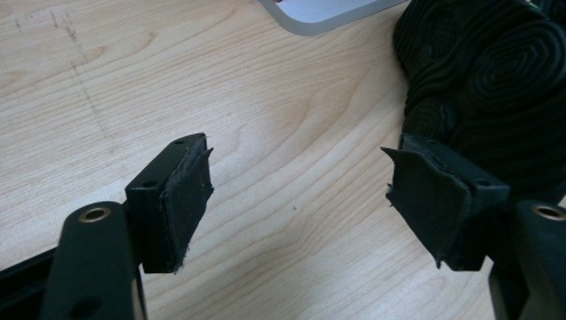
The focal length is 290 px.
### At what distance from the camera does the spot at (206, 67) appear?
~19.5 centimeters

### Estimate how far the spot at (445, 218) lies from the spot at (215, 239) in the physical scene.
~10.7 centimeters

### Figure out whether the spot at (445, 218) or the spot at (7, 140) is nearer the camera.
the spot at (445, 218)

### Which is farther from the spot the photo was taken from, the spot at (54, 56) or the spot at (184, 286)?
the spot at (54, 56)

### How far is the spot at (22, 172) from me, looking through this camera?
~14.8 centimeters

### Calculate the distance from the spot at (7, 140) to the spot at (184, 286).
~12.5 centimeters

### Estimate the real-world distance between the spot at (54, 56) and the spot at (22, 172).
~8.1 centimeters

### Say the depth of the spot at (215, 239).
~14.7 centimeters

